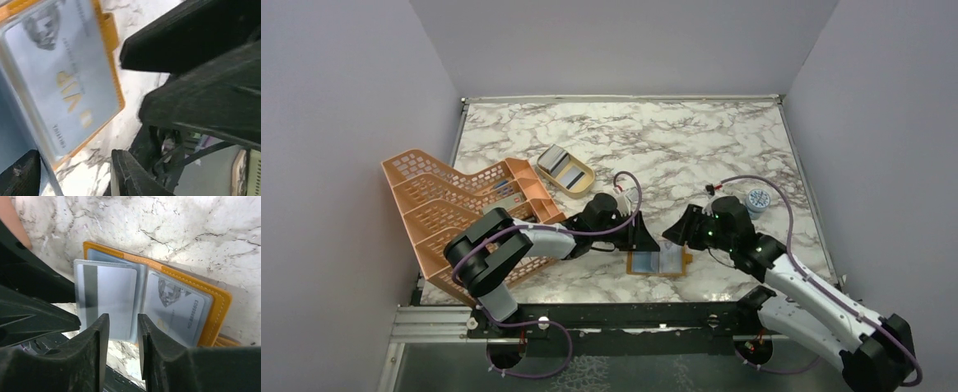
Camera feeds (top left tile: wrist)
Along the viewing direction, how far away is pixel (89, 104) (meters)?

0.227 meters

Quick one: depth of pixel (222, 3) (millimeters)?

170 millimeters

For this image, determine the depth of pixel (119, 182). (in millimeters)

118 millimeters

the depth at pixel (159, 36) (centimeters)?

17.2 centimeters

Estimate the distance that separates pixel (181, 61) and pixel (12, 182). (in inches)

4.4 inches

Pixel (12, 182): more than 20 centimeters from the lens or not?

no

